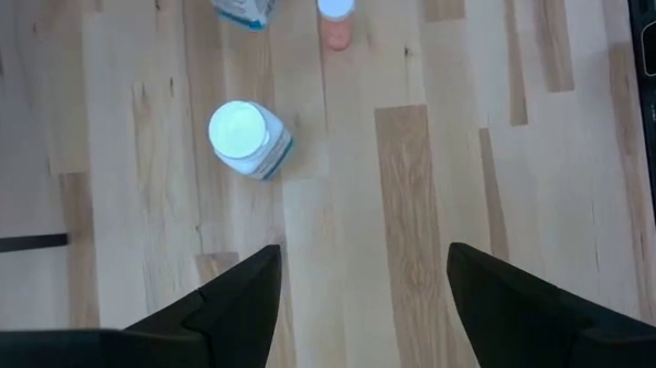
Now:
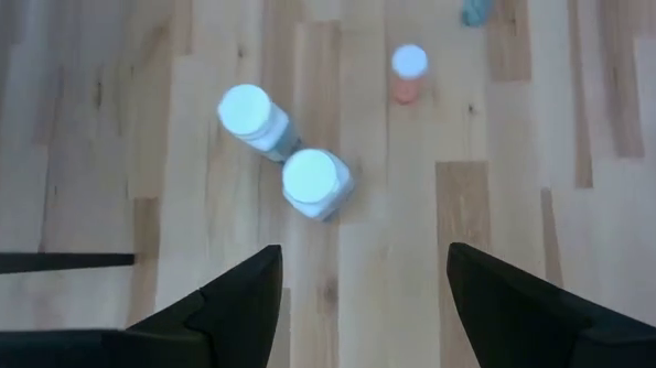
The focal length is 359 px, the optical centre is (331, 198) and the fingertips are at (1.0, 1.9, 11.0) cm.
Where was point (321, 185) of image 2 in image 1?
[254, 141]
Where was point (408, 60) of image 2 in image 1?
[334, 2]
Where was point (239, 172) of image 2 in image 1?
[171, 133]
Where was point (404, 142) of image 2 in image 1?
[341, 91]
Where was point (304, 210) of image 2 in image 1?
[241, 169]
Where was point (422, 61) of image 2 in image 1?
[349, 2]
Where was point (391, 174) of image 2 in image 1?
[331, 125]
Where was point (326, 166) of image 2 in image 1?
[258, 121]
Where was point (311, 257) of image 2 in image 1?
[255, 218]
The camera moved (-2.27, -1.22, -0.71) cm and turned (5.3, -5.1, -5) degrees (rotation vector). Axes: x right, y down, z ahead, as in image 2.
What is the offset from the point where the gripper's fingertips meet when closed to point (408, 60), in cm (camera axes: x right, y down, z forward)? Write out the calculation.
Match in image 1: (334, 2)
Lens distortion: small
Without the rotation = (334, 2) rotated by (-5.3, 5.1, 5) degrees = (380, 44)
Shift in x = 380 - 408 = -28 px
Pixels from centre = 380 - 331 = 49 px
Depth = (focal length * move right - pixels from centre * move ahead) / shift = (359 * (-2.27) - 49 * (-0.71)) / (-28) = (-814.93 - (-34.79)) / (-28) = -780.14 / (-28) = 27.9 cm
Right of the camera ~ 6.0 cm
Down from the camera ~ -10.9 cm
Offset = (right, down, depth) - fingertips = (6.0, -10.9, 27.9) - (1.0, 1.9, 11.0) = (5.0, -12.8, 16.9) cm
If I closed now, would that point be between the fingertips? no
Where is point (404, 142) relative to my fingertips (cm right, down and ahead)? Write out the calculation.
Match in image 1: (341, 91)
Lens distortion: small
Without the rotation = (341, 91) rotated by (-5.3, 5.1, 5) degrees = (380, 128)
Shift in x = 380 - 404 = -24 px
Pixels from centre = 380 - 331 = 49 px
Depth = (focal length * move right - pixels from centre * move ahead) / shift = (359 * (-2.27) - 49 * (-0.71)) / (-24) = (-814.93 - (-34.79)) / (-24) = -780.14 / (-24) = 32.5 cm
Right of the camera = (x - centre x) * depth / focal length = (404 - 331) * 32.5 / 359 = 6.6 cm
Down from the camera = (y - centre y) * depth / focal length = (142 - 198) * 32.5 / 359 = -5.1 cm
Offset = (right, down, depth) - fingertips = (6.6, -5.1, 32.5) - (1.0, 1.9, 11.0) = (5.6, -7.0, 21.5) cm
If I closed now, would that point be between the fingertips? no
